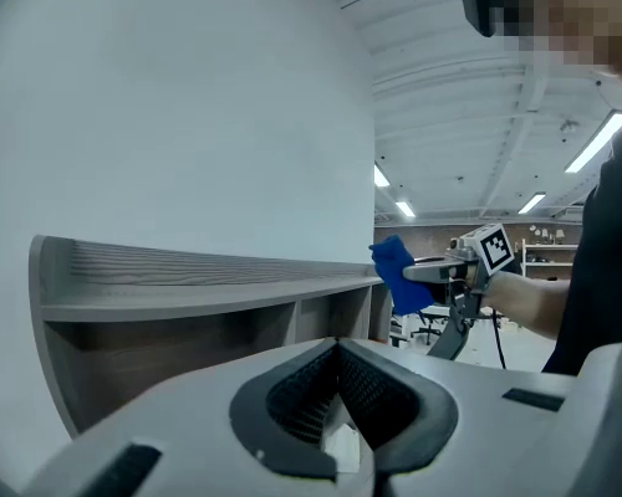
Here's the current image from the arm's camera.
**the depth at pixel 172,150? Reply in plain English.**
In camera coordinates, pixel 172,150 has a depth of 258 mm.

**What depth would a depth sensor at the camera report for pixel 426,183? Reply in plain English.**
In this image, the depth of pixel 426,183 is roughly 3054 mm.

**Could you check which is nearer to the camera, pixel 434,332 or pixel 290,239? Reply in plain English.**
Of pixel 290,239 and pixel 434,332, the one nearer the lens is pixel 290,239.

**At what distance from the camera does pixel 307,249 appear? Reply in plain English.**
Relative to the camera, pixel 307,249 sits at a depth of 521 mm.

